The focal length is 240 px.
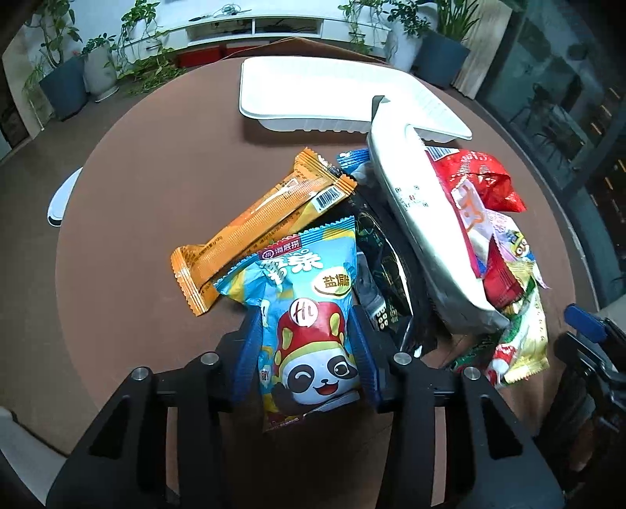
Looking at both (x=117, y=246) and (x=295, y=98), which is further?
(x=295, y=98)

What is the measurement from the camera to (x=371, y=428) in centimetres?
11.8

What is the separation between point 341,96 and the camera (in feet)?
0.809

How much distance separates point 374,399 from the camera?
6.4cm

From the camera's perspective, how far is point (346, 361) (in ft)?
0.303

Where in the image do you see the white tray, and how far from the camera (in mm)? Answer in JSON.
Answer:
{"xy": [313, 90], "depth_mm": 244}

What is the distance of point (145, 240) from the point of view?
133mm

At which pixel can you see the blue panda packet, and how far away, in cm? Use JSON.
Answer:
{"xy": [308, 313], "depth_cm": 10.2}

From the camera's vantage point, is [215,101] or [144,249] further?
[215,101]

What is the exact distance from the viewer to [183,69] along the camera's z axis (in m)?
1.222

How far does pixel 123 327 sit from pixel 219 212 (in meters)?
0.098

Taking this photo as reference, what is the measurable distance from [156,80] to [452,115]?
1798 mm

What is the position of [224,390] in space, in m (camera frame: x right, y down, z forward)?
(-0.025, 0.042, 0.062)

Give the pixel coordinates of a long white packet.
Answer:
(423, 219)

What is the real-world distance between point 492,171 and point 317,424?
0.873 feet

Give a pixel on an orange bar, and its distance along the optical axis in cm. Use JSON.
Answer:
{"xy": [258, 227], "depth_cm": 13.6}

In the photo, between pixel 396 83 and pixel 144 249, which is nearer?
pixel 144 249

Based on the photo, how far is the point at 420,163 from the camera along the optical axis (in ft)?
0.514

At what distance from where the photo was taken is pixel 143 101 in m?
0.222

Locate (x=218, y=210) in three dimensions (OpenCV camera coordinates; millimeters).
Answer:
(-56, -26, 148)

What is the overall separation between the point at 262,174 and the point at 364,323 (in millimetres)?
124
